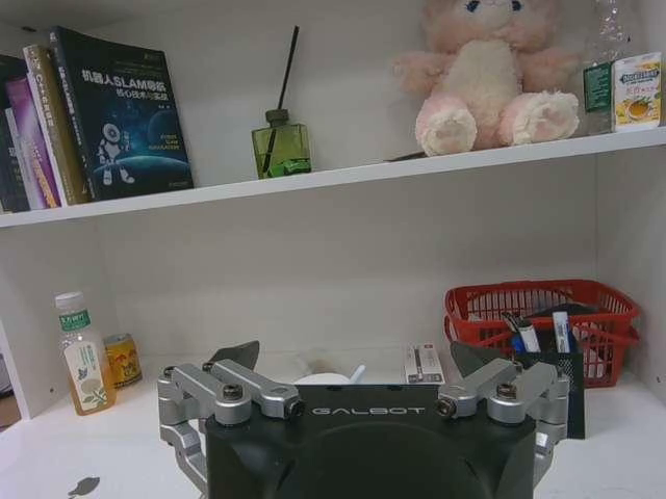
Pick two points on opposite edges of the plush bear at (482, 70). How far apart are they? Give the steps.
True size ≈ 23.0 cm
Edge pixels: (401, 81), (577, 59)
Size in the image = sqrt((577 - 401)^2 + (81 - 59)^2) = 177 px
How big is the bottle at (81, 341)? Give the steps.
True size ≈ 20.3 cm
Edge pixels: (71, 293), (97, 411)
Size in the image = sqrt((97 - 71)^2 + (411 - 293)^2) = 121 px
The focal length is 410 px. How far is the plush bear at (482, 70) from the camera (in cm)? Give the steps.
Distance from the camera = focal length * true size / size in the image = 410 * 23.0 / 177 = 53.3 cm
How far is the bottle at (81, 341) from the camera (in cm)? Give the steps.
Distance from the camera = focal length * true size / size in the image = 410 * 20.3 / 121 = 68.8 cm
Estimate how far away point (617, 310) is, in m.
0.598
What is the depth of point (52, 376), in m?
0.731
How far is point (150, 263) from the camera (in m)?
0.855
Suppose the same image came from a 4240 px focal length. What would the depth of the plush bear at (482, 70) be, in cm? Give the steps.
Distance from the camera = focal length * true size / size in the image = 4240 * 23.0 / 177 = 551.0 cm
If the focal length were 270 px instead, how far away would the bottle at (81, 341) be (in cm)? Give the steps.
Distance from the camera = focal length * true size / size in the image = 270 * 20.3 / 121 = 45.3 cm
